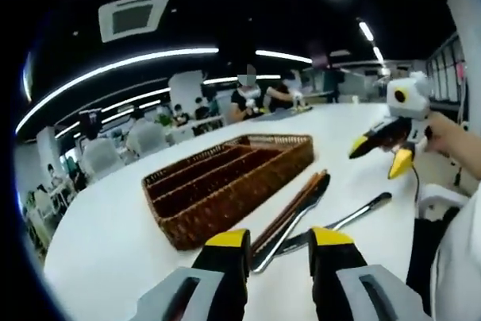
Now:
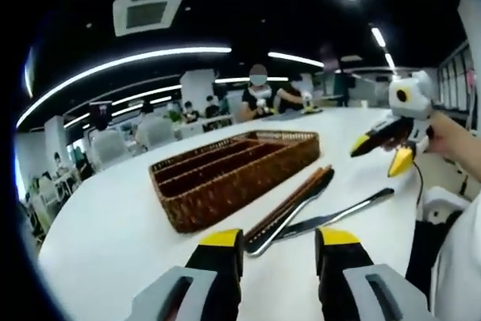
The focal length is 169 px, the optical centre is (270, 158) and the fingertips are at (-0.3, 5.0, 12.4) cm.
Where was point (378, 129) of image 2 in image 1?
[376, 130]
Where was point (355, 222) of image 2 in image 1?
[354, 229]
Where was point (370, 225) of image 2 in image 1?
[370, 232]
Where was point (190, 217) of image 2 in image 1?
[187, 234]
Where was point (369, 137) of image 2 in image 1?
[367, 138]
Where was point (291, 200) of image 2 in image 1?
[290, 209]
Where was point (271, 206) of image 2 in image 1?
[270, 217]
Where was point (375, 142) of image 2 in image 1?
[373, 143]
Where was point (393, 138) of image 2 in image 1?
[391, 139]
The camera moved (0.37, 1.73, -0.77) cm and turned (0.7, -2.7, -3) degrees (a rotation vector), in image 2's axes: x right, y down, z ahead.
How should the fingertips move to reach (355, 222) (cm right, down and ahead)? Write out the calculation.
In image 1: (354, 229)
Lens distortion: too large to triangulate
Depth ≈ 16.7 cm
Right of the camera ≈ 9.8 cm
Down from the camera ≈ 7.4 cm
Offset = (right, down, depth) - fingertips = (9.8, 7.4, 16.7) - (-0.3, 5.0, 12.4) = (10.1, 2.4, 4.3) cm
Between the fingers? no
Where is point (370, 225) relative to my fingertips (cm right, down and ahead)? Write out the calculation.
In image 1: (370, 232)
Lens distortion: too large to triangulate
Depth ≈ 15.5 cm
Right of the camera ≈ 11.3 cm
Down from the camera ≈ 7.6 cm
Offset = (right, down, depth) - fingertips = (11.3, 7.6, 15.5) - (-0.3, 5.0, 12.4) = (11.6, 2.6, 3.1) cm
Between the fingers? no
